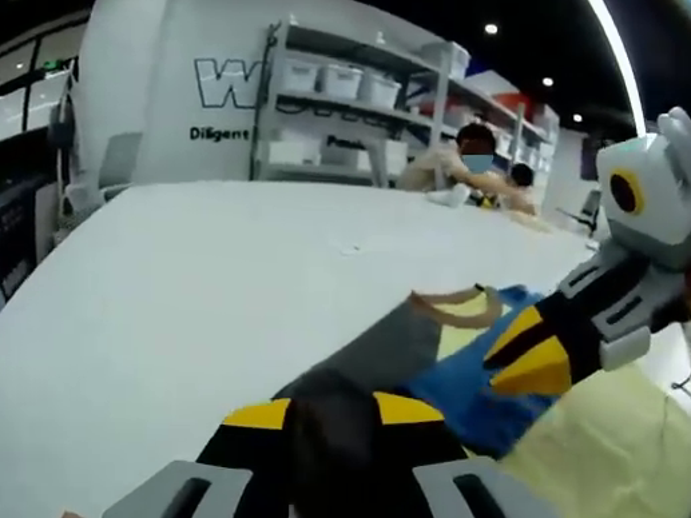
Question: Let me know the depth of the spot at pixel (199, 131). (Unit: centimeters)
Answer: 201.6 cm

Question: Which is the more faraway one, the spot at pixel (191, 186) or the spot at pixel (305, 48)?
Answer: the spot at pixel (305, 48)

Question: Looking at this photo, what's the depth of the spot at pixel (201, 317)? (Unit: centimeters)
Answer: 22.0 cm

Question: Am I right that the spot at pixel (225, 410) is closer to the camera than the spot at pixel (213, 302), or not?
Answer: yep

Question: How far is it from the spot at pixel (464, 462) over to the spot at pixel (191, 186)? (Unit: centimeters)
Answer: 85.2 cm

